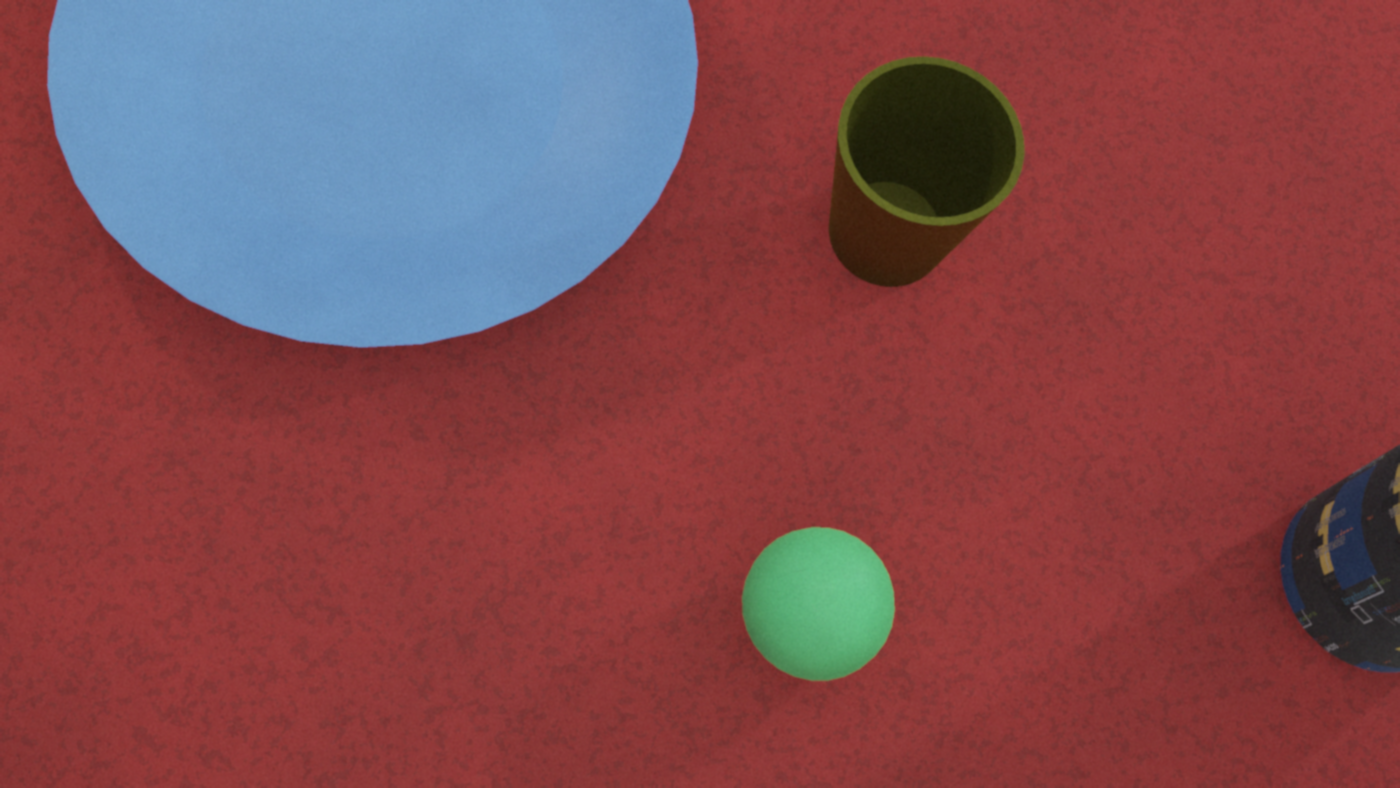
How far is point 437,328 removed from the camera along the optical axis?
59.7 cm

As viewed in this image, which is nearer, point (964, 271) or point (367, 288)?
point (367, 288)

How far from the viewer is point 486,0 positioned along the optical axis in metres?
0.668

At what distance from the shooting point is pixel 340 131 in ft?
2.105

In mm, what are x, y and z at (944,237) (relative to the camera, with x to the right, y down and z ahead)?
(87, -56, 586)

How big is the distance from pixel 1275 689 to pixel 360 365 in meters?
0.361

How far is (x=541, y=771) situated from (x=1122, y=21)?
1.295ft

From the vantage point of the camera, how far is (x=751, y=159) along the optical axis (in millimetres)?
660

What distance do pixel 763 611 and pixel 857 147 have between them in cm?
18.4

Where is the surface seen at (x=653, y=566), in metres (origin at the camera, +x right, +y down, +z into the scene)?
(-0.017, 0.063, 0.600)

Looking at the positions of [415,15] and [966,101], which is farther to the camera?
[415,15]

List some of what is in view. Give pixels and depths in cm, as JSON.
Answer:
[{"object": "cup", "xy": [919, 166], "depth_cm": 64.5}]

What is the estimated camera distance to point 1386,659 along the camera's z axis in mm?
590

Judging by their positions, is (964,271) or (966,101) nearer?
(966,101)

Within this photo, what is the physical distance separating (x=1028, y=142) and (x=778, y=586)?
0.234 m

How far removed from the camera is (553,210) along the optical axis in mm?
632

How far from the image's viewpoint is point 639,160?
633mm

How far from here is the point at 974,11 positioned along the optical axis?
0.694 metres
